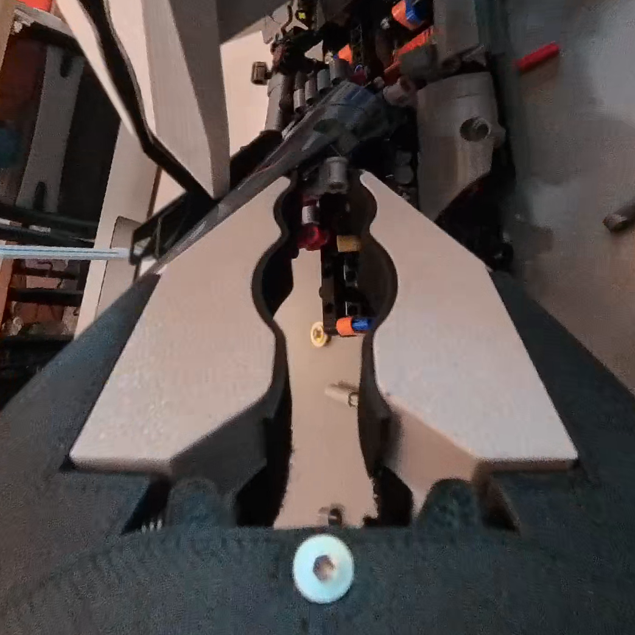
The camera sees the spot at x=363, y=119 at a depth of 5.4 in.
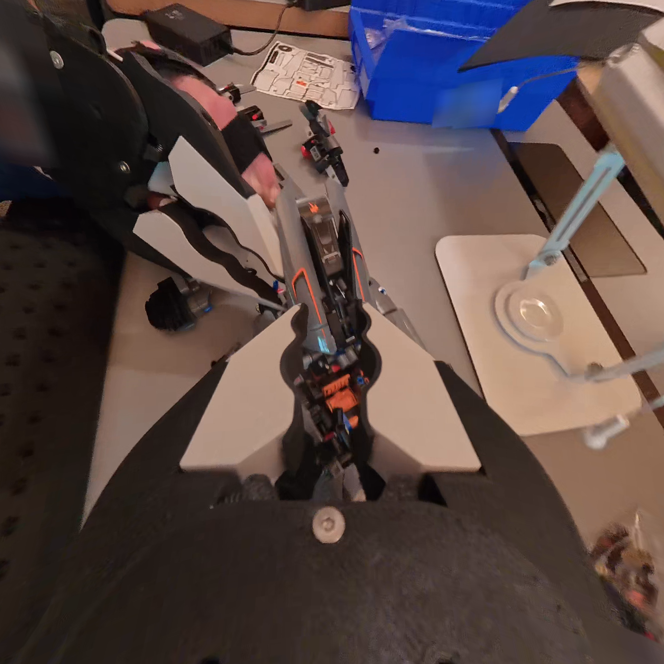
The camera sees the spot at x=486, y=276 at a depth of 12.6 in.
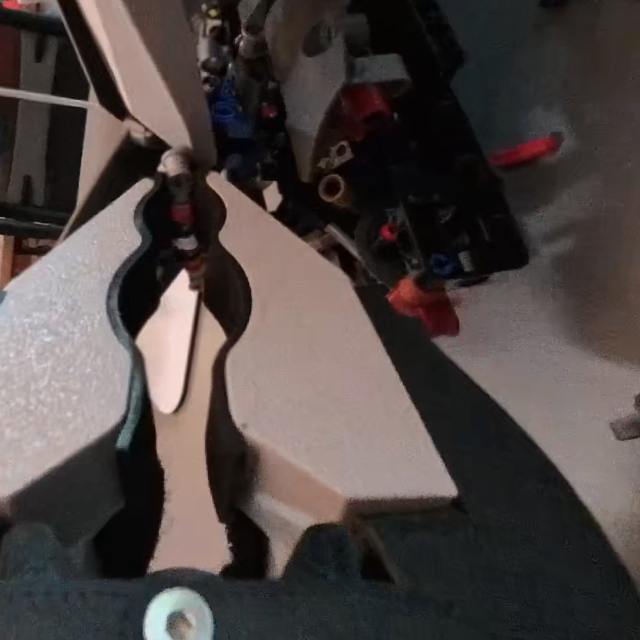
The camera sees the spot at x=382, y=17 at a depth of 5.4 in.
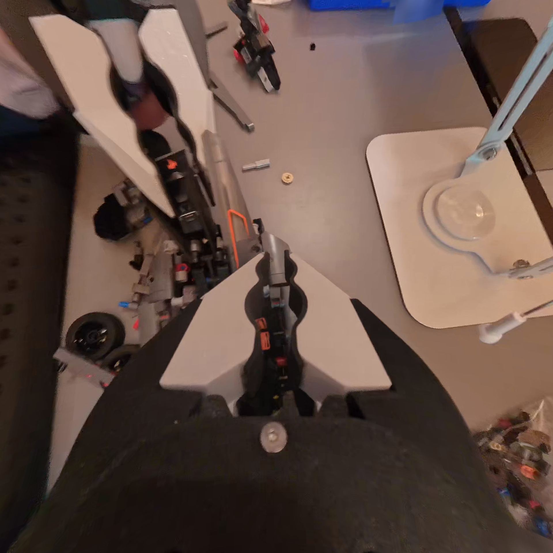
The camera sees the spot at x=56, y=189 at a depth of 9.3 in.
